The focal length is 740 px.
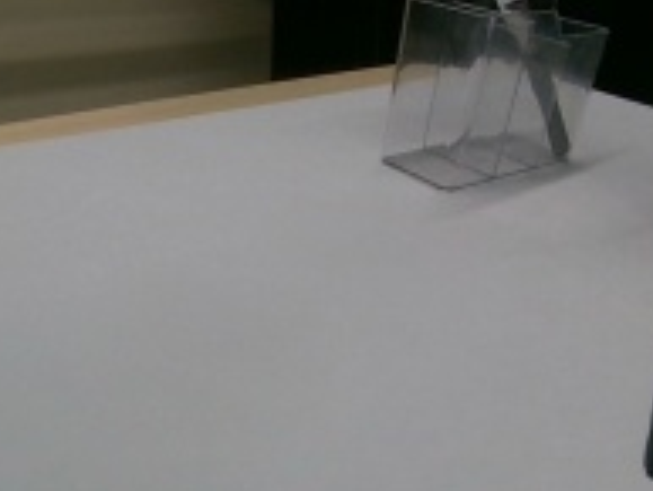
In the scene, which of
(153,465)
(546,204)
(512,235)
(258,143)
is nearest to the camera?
(153,465)

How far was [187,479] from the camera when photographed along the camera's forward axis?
21.7cm

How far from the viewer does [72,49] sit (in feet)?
5.20

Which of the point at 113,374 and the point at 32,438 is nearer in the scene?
the point at 32,438

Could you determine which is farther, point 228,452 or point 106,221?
point 106,221

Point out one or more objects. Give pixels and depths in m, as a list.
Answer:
- holder (458, 99): 0.431 m

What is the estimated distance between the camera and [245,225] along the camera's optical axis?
0.38m

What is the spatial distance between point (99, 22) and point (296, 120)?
4.064 feet

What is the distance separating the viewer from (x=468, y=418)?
0.867 feet

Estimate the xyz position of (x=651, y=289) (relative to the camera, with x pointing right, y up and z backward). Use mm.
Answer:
(152, -22, -370)

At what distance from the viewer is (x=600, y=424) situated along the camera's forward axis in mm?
271

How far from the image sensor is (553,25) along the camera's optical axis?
1.457ft

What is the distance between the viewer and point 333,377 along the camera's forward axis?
27.4cm

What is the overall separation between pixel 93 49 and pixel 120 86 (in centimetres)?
11.3

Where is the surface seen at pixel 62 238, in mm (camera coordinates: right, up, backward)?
(-127, 3, -341)

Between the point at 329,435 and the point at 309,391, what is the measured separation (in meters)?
0.02

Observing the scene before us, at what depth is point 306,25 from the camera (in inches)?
57.30

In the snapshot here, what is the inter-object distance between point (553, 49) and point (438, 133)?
0.266ft
